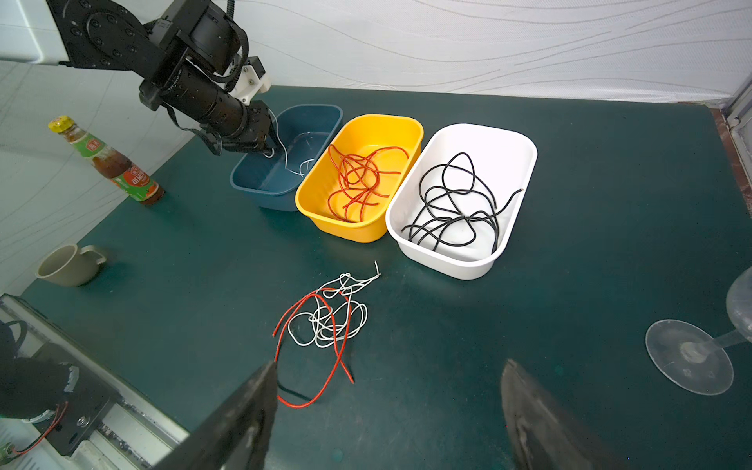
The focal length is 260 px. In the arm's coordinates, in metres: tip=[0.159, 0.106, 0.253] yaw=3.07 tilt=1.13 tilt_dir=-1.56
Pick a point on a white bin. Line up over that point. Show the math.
White bin: at (502, 152)
Going straight down, the gripper lands at: (422, 425)
Gap right in the image ≈ 0.170 m
Gap up in the image ≈ 0.357 m
Image right, in the arm's axes = (cos(yaw), sin(yaw)) = (cos(3.07), sin(3.07)) = (-0.997, 0.072)
Image up, in the arm's axes = (-sin(yaw), cos(yaw)) = (-0.072, -0.997)
Move = gap right * image right + gap up * image up = 0.170 * (-0.997, 0.072) + 0.357 * (-0.072, -0.997) = (-0.195, -0.344) m
Goal = tip + move = (0.159, 0.106) + (-0.195, -0.344) = (-0.036, -0.238) m
Distance to move = sqrt((-0.195)^2 + (-0.344)^2) = 0.395 m
Lined up before moving (within 0.02 m)? 0.395 >= 0.02, so no
